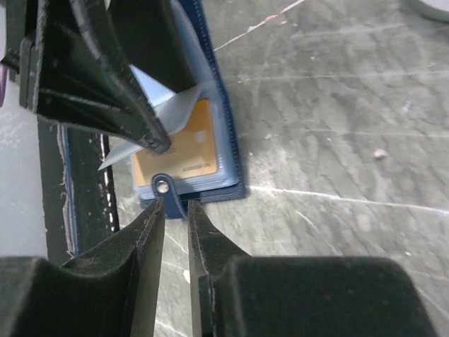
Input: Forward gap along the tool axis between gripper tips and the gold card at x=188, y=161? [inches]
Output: 2.9 inches
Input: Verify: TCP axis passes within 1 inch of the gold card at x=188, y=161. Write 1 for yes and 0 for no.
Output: 0
